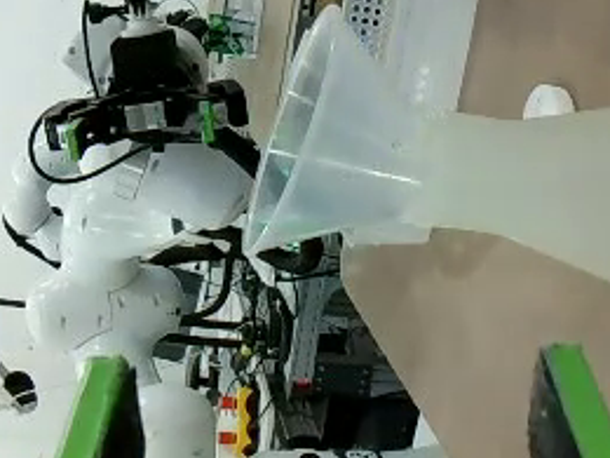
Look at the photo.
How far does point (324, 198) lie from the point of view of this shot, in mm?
Approximately 318 millimeters

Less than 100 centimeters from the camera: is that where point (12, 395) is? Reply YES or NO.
NO

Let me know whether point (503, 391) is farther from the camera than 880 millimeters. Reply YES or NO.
NO

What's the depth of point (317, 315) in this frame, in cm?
Approximately 200.5 centimeters

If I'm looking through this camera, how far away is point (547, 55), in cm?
Approximately 56.9 centimeters

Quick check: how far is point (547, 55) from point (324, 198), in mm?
Approximately 319 millimeters

